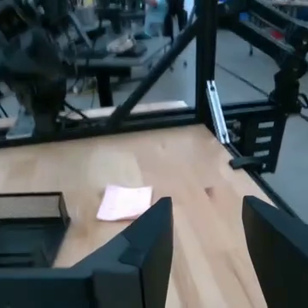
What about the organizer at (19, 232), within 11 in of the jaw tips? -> no
